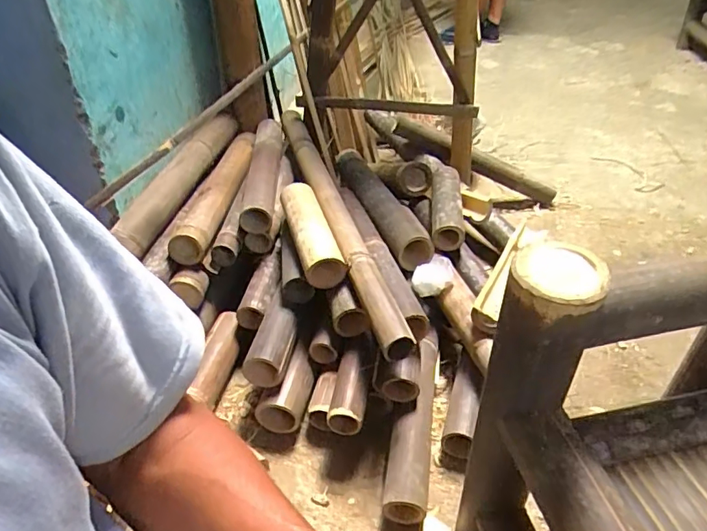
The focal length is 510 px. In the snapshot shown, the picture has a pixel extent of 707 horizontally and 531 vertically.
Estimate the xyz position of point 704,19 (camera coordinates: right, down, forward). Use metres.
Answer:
(1.418, -0.993, 2.059)

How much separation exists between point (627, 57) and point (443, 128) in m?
1.241

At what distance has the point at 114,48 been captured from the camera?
2.849 ft

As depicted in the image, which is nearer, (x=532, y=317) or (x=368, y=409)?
(x=532, y=317)

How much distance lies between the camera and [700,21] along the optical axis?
209.6 centimetres

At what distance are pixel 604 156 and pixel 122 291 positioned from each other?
1.660 m

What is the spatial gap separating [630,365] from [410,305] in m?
0.476

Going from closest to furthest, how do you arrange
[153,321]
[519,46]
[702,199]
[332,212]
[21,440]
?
1. [21,440]
2. [153,321]
3. [332,212]
4. [702,199]
5. [519,46]

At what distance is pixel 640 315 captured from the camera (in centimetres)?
42.7

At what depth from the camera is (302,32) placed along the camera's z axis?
3.823 feet

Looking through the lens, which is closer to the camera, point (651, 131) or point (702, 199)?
point (702, 199)

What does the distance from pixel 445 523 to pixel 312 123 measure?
89.7 centimetres

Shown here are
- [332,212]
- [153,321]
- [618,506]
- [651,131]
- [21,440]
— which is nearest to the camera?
[21,440]

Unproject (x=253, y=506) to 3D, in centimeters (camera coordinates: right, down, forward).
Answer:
(-6.1, 14.8, 31.2)

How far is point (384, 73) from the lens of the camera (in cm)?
215.5

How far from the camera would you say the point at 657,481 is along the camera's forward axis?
1.460ft

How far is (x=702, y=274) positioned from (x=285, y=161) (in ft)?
3.111

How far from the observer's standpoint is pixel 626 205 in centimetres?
140.4

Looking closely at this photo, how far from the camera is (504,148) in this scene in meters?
1.702

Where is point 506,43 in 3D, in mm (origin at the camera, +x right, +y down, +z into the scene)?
(785, -1138, 2606)

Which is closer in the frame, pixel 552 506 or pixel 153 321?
pixel 153 321

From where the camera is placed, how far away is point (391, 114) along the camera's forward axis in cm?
133.3

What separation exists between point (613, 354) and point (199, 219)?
83.1 centimetres
